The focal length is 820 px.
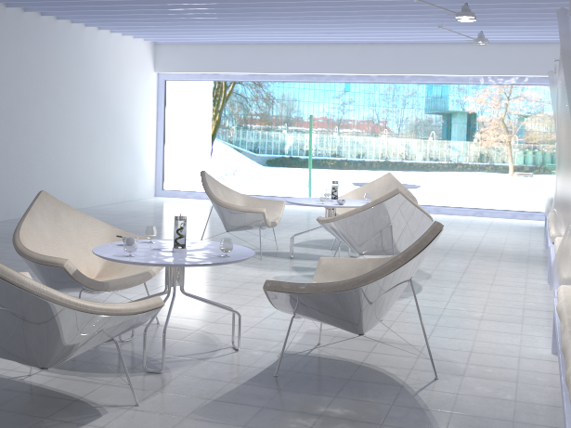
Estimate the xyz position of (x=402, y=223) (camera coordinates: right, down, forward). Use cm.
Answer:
(89, 7, 630)

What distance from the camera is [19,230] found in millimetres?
4540

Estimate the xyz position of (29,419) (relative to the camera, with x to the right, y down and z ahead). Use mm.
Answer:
(-1009, 807, 3244)

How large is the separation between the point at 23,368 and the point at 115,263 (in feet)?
3.74

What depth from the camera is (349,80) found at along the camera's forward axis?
40.1 feet

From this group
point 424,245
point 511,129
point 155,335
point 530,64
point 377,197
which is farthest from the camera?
point 511,129

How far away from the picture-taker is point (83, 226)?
4970mm

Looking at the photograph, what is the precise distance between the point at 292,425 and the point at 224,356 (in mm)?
993

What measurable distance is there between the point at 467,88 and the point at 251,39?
3713 mm

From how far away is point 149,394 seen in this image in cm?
360

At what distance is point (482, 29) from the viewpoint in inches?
398

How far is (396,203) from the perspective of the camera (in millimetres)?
6171

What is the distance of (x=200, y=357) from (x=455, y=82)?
8.52 m

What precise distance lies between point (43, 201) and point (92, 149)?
6641 millimetres

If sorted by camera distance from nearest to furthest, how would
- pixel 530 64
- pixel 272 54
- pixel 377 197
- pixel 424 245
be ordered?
pixel 424 245 < pixel 377 197 < pixel 530 64 < pixel 272 54

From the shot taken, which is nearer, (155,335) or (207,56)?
(155,335)

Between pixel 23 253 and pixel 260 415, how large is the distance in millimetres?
1701

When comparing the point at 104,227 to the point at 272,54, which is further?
the point at 272,54

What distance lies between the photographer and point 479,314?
17.9 feet

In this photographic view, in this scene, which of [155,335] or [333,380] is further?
[155,335]

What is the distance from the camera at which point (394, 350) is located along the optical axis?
4.49 meters

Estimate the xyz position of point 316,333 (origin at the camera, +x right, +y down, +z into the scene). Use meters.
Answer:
(0.17, 0.69, 4.78)

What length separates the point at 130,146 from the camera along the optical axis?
12385 millimetres
